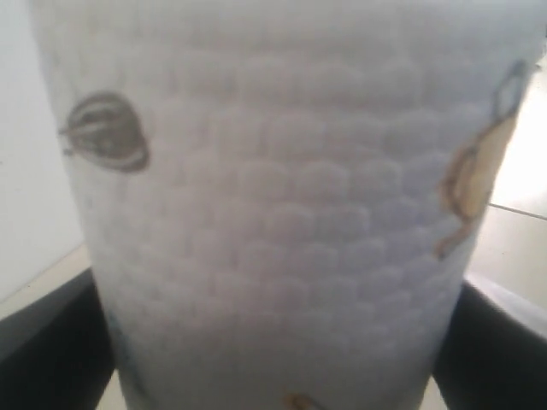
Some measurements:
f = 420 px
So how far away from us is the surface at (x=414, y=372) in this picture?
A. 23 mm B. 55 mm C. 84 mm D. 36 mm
C
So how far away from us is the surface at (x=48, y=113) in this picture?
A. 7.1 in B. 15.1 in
B
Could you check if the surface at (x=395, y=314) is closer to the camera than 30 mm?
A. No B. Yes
A
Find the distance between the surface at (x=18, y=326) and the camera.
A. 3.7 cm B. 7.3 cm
B
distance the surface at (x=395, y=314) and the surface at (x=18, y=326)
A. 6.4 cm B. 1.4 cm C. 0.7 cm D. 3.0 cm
A
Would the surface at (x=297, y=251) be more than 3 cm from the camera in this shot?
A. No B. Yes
B
